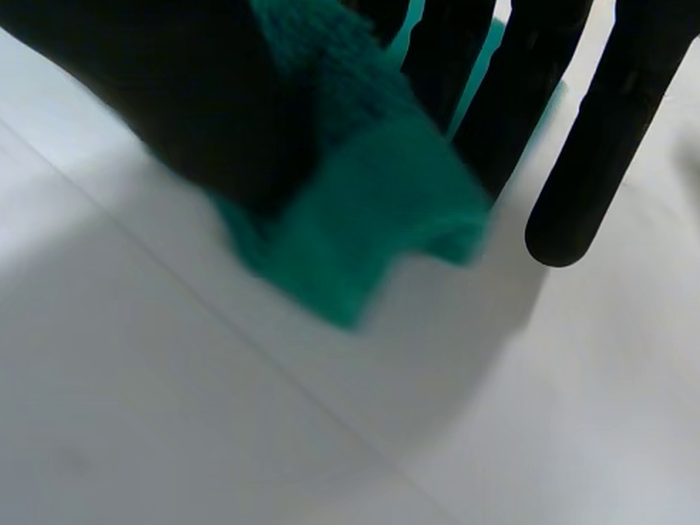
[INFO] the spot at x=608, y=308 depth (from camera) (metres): 0.152
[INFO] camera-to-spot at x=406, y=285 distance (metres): 0.126
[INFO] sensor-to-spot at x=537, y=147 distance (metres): 0.196
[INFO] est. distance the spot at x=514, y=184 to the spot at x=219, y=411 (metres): 0.119
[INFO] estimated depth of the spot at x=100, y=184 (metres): 0.111
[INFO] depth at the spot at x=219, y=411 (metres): 0.092
